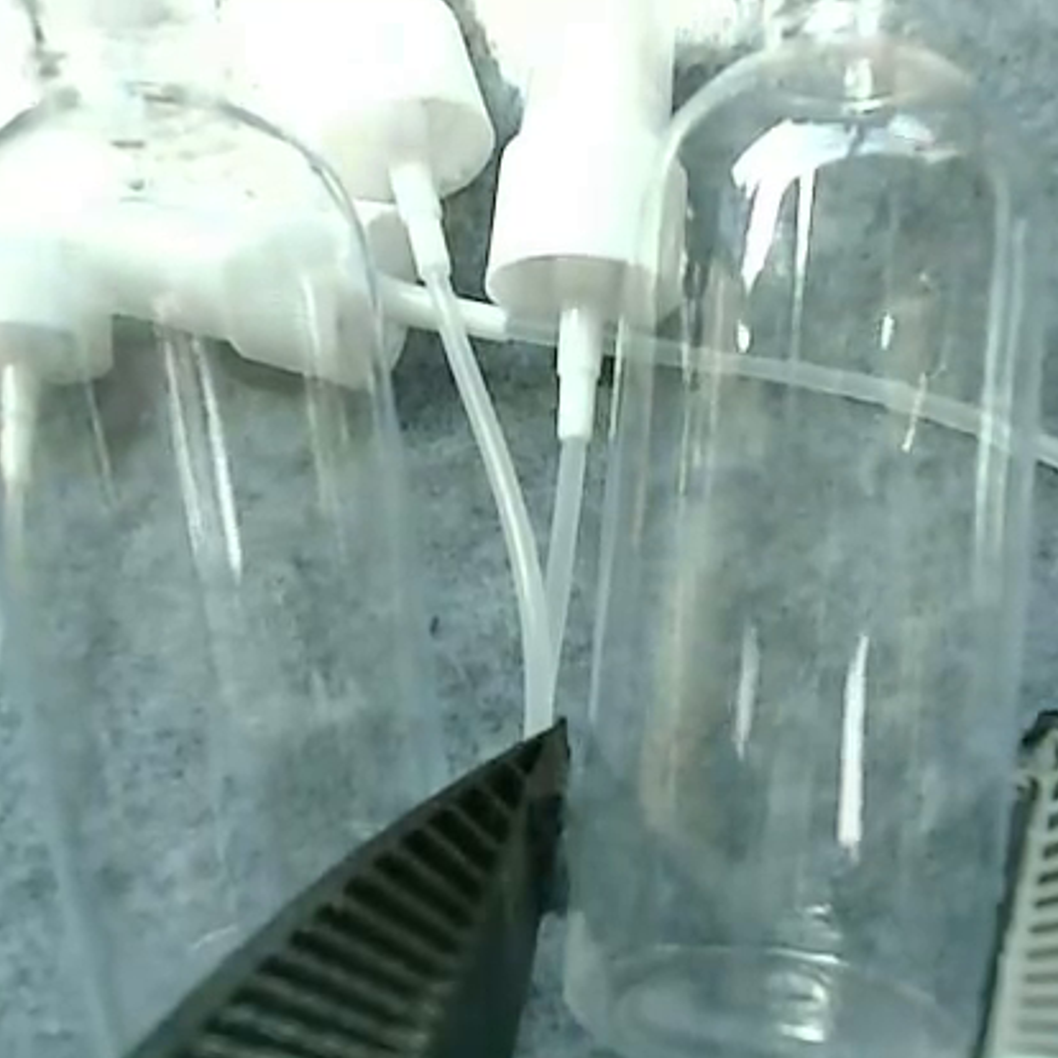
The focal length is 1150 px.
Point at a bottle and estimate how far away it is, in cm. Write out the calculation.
Location: (788, 824)
Edges: (607, 517), (1025, 559)
Apparent span = sqrt((1025 - 607)^2 + (559 - 517)^2) = 420 px
True span ≈ 4.8 cm
Depth = focal length * true span / apparent span = 1150 * 4.8 / 420 = 13.1 cm
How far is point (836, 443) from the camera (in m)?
0.129
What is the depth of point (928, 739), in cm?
12.6
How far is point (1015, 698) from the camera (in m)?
0.127
